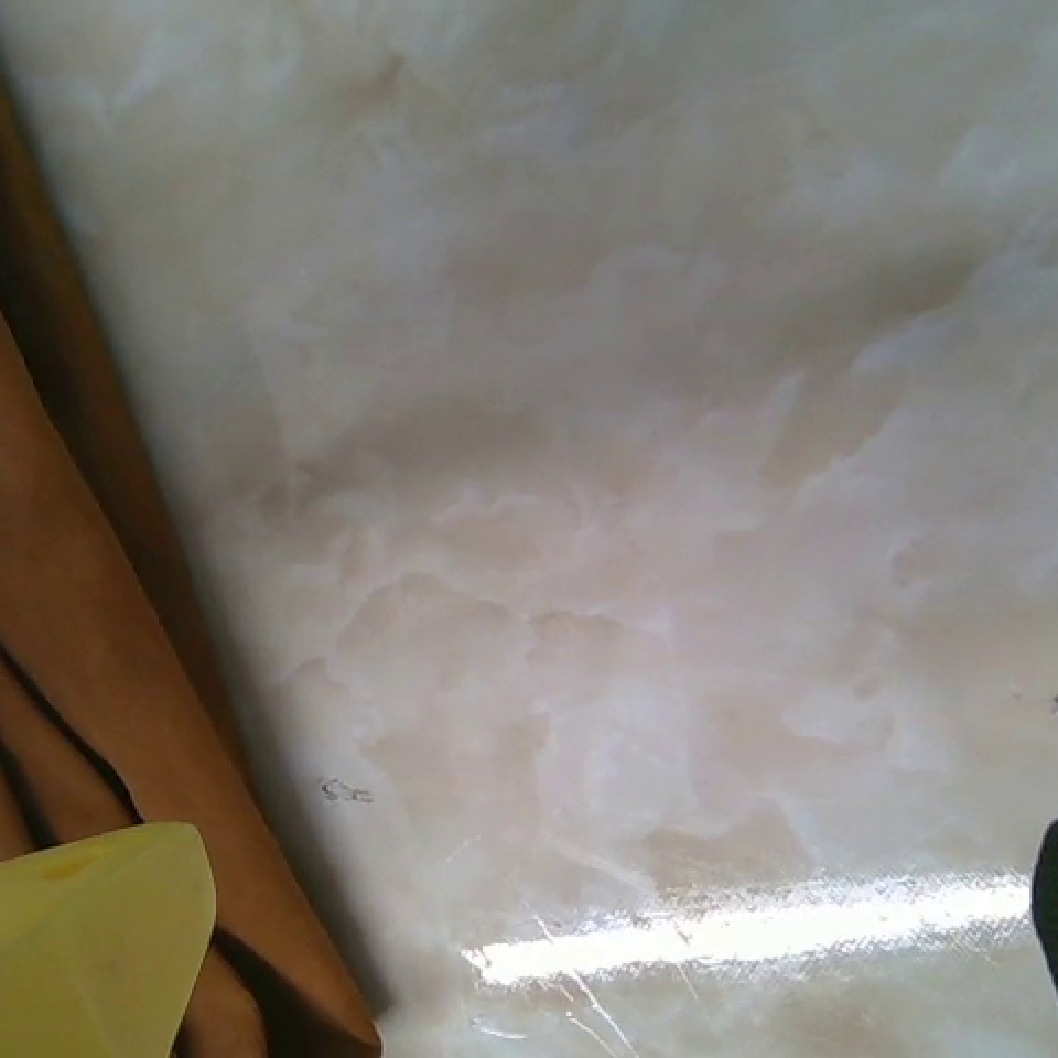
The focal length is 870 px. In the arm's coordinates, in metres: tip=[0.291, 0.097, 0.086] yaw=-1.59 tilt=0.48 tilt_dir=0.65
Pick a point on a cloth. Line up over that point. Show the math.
Cloth: at (73, 699)
Where the gripper would land: (752, 690)
Offset right in the image ≈ -0.152 m
Offset up in the image ≈ -0.010 m
Image right, in the arm's axes = (cos(yaw), sin(yaw)) = (cos(-1.59), sin(-1.59)) = (-0.019, -1.000)
Image up, in the arm's axes = (-sin(yaw), cos(yaw)) = (1.000, -0.019)
Move = offset right · image right + offset up · image up = -0.152 · (-0.019, -1.000) + (-0.010) · (1.000, -0.019) = (-0.007, 0.152) m
Target = tip + move = (0.291, 0.097) + (-0.007, 0.152) = (0.284, 0.249) m
Length of the move = √((-0.007)² + 0.152²) = 0.152 m
Lined up before moving (within 0.02 m)? 0.152 ≥ 0.02, so no
